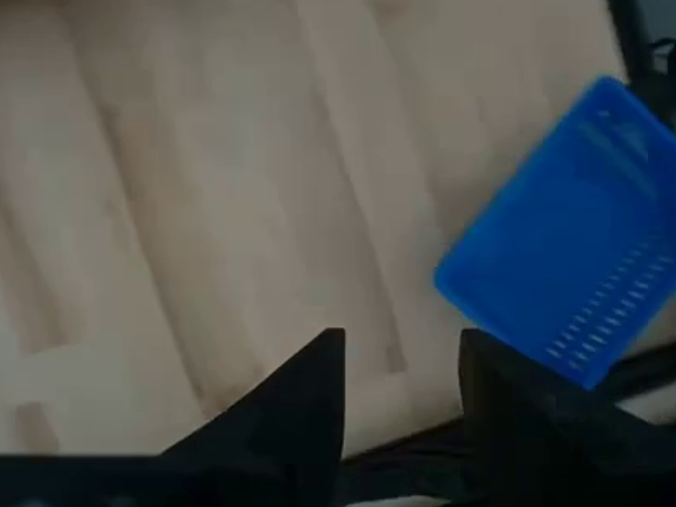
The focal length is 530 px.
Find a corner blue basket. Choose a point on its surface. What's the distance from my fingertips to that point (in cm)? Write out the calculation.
Where the fingertips would meet: at (411, 358), depth ≈ 11.0 cm
Corner blue basket: at (564, 267), depth ≈ 35.2 cm
Forward = object depth - fingertip depth = 35.2 - 11.0 = 24.2 cm
Right of the fingertips ≈ 12.4 cm
Down from the fingertips ≈ -1.8 cm
Straight-line distance = sqrt(forward^2 + right^2 + down^2) = sqrt(24.2^2 + 12.4^2 + (-1.8)^2) = 27.3 cm
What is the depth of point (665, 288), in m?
0.298
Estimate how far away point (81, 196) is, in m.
0.327
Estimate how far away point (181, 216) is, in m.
0.332
